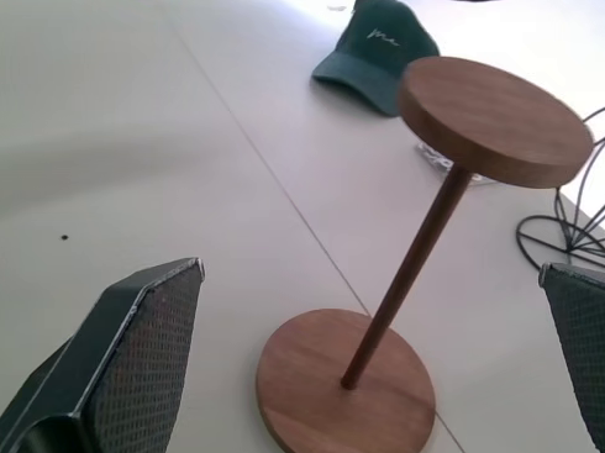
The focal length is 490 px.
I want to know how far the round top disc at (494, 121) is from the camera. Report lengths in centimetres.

approx. 20 cm

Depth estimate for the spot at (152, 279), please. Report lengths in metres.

approx. 0.08 m

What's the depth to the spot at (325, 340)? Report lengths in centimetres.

approx. 40 cm

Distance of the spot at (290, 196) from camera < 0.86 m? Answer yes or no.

yes

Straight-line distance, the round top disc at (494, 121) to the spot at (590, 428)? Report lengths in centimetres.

approx. 14 cm

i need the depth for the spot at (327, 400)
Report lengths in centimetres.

approx. 36 cm

